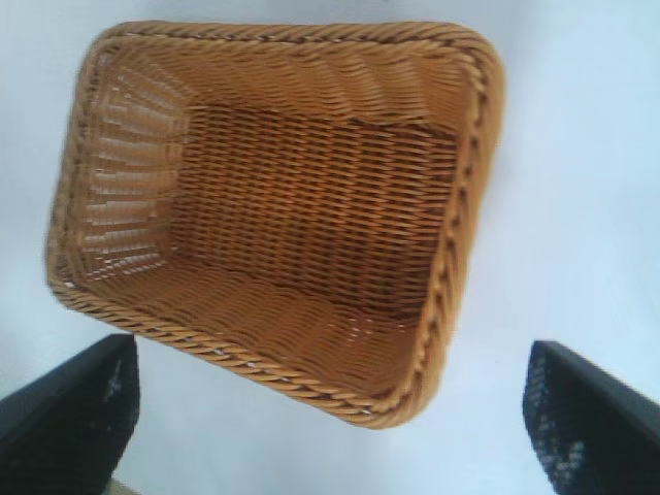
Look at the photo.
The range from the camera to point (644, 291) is 27.9 centimetres.
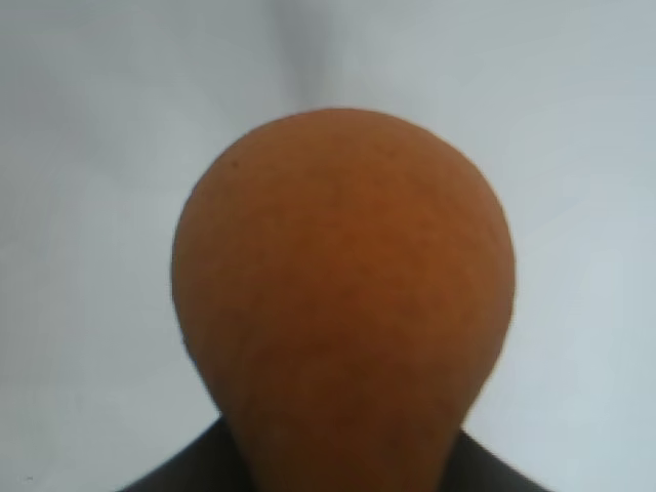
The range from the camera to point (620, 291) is 21.0 centimetres.
